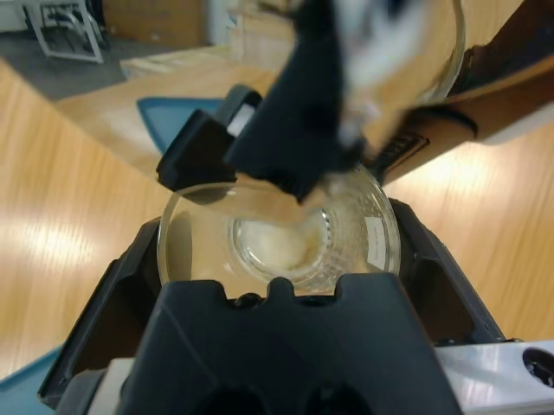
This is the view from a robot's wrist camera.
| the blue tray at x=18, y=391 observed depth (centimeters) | 21.9 |
